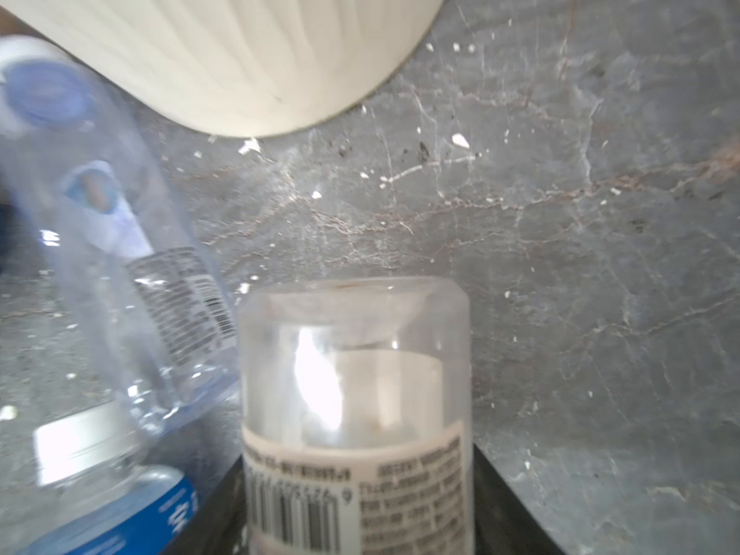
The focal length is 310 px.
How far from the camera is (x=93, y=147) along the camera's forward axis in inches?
4.96

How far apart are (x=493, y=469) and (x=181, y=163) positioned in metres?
0.196

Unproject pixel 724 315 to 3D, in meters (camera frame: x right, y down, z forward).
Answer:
(0.155, 0.015, 0.139)

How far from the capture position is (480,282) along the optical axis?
0.495ft

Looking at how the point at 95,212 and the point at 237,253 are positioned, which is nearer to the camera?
the point at 95,212

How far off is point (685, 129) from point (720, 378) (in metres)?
0.105

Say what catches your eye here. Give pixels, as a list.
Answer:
- clear white-labelled bottle [354, 385]

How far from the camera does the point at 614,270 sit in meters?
0.145

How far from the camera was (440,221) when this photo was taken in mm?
155

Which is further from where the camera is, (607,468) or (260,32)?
(607,468)

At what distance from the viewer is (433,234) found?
0.508 ft

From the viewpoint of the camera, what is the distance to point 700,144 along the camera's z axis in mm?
145

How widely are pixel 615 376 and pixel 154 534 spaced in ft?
0.656

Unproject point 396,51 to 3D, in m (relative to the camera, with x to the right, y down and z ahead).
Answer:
(0.012, -0.102, 0.149)

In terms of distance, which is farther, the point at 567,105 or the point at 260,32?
the point at 567,105

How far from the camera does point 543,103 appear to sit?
154 mm

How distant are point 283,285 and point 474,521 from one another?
123mm

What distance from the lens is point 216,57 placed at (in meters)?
0.108
